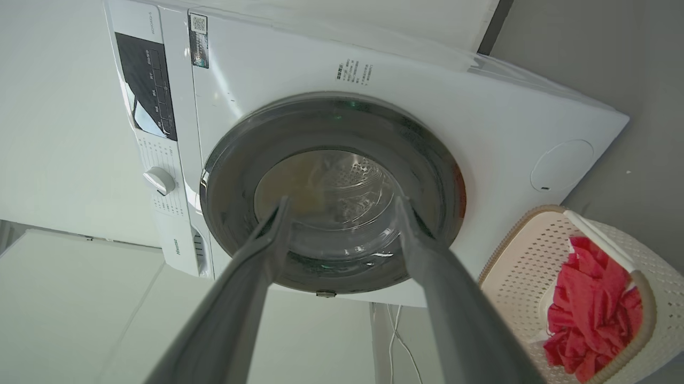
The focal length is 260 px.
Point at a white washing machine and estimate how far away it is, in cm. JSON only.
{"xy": [335, 115], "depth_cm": 37.1}
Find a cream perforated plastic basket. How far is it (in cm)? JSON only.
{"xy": [521, 271], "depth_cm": 53.5}
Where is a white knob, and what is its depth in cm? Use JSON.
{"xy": [157, 176], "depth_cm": 50.1}
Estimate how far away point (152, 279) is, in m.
1.305
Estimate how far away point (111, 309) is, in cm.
115.9
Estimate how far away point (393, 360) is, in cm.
129.4
